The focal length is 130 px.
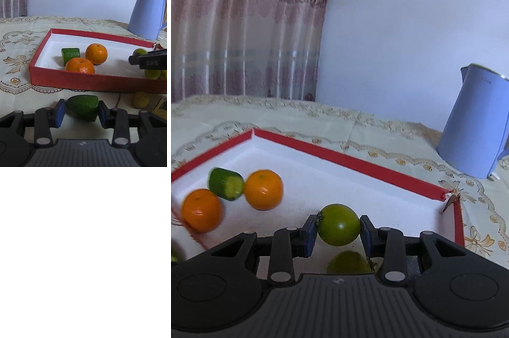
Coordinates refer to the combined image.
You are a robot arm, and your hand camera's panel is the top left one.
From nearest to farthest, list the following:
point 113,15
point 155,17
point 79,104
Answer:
point 79,104 < point 155,17 < point 113,15

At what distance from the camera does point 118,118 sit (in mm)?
90

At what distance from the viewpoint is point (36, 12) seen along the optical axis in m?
1.090

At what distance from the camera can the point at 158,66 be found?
15.0 centimetres

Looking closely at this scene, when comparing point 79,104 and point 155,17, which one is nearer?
point 79,104

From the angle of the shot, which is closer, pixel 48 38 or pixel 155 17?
pixel 48 38

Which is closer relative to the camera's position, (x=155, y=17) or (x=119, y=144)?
(x=119, y=144)

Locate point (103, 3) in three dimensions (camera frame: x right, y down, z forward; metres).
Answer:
(0.176, -0.676, 0.973)

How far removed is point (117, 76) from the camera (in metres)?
0.183

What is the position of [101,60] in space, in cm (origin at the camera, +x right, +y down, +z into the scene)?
(3.4, -4.3, 24.7)

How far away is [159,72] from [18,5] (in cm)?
130.3

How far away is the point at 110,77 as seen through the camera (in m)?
0.183

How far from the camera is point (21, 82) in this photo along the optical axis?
0.633 ft

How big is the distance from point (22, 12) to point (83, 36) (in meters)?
1.126

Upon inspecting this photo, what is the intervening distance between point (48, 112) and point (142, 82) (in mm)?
149

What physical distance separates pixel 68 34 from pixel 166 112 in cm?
28.3

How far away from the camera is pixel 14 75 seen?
0.663 ft

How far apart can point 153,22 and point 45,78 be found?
20.41 inches

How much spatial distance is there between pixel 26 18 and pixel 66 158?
0.596 metres

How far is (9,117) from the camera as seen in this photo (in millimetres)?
85

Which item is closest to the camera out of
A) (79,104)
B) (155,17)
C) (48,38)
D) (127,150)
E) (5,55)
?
(127,150)

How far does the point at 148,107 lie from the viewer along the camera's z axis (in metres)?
0.191

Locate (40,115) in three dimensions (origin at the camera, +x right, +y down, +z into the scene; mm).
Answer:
(-31, 23, 90)
